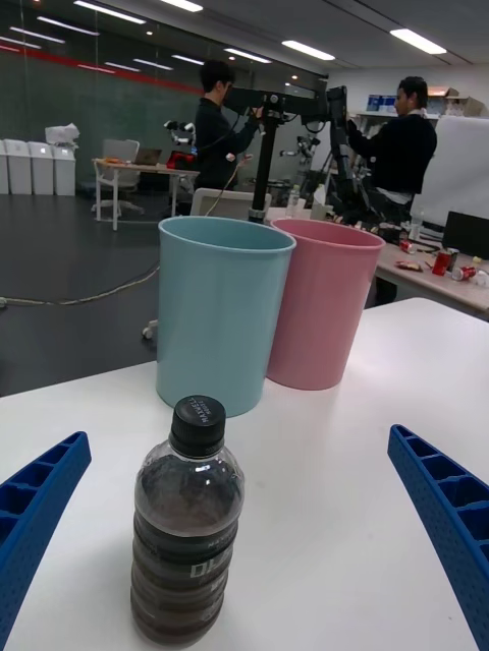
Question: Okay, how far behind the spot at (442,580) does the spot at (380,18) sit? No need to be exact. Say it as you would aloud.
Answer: four hundred seventy-four centimetres

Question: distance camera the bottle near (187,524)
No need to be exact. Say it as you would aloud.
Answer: twenty-two centimetres

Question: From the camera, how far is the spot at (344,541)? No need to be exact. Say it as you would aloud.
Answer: thirty-six centimetres

